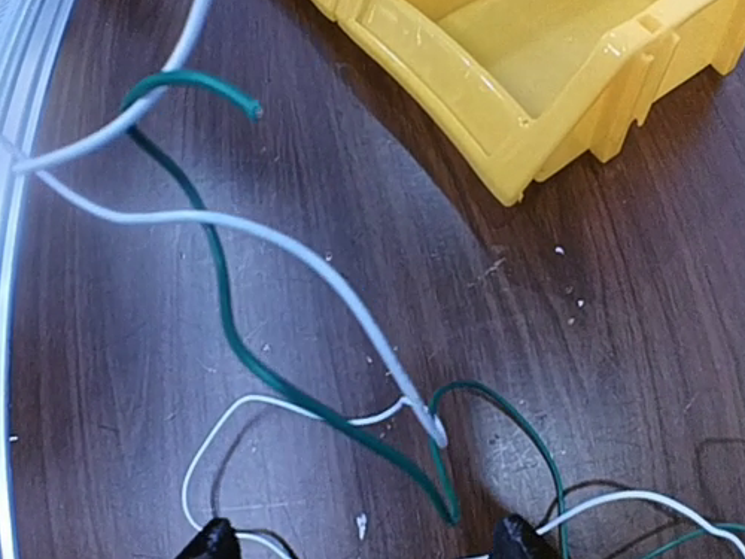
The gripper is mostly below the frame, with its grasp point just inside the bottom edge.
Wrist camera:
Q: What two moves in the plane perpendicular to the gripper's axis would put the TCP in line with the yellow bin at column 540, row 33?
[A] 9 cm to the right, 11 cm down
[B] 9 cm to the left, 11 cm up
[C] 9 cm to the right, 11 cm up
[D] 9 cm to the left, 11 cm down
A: C
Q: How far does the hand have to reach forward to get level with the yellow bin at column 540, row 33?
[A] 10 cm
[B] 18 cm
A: B
